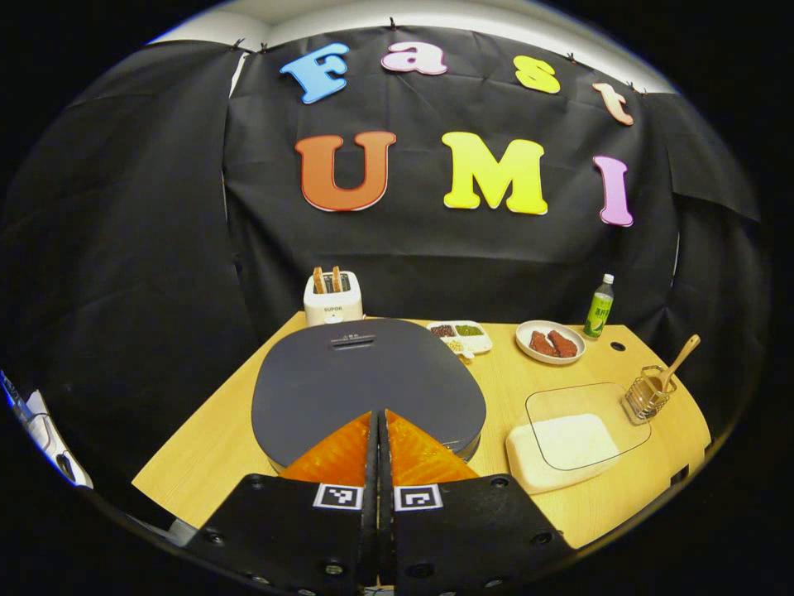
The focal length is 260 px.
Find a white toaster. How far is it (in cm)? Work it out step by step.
Location: (332, 300)
Endpoints: (304, 301), (359, 293)
Size in the image = √((359 - 304)² + (301 - 293)²) = 56 px
Physical size ≈ 12.2 cm
Depth = focal length · physical size / size in the image = 260 · 12.2 / 56 = 56.6 cm
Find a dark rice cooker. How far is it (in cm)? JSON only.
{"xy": [365, 377], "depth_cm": 21.3}
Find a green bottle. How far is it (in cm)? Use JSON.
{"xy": [598, 295], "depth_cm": 52.9}
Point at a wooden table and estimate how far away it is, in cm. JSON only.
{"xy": [209, 450], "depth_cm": 27.2}
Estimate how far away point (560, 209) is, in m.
0.65
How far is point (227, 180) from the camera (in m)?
0.72
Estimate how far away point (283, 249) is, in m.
0.81
